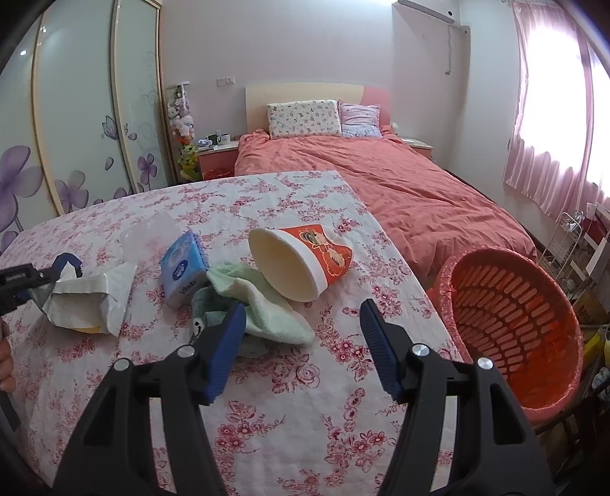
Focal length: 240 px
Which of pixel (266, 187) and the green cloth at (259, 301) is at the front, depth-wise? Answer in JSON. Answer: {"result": "green cloth at (259, 301)"}
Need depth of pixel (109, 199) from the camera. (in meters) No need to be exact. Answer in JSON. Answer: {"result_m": 1.16}
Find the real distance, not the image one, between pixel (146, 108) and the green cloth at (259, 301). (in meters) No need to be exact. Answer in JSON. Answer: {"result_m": 2.30}
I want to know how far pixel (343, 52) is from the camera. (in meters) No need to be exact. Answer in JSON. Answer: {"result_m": 1.75}
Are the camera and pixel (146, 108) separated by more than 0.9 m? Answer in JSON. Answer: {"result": true}
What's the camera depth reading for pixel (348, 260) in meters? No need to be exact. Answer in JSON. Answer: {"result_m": 0.22}
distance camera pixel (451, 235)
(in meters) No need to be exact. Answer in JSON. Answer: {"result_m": 0.71}
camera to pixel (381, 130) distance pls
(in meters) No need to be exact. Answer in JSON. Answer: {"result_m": 2.11}
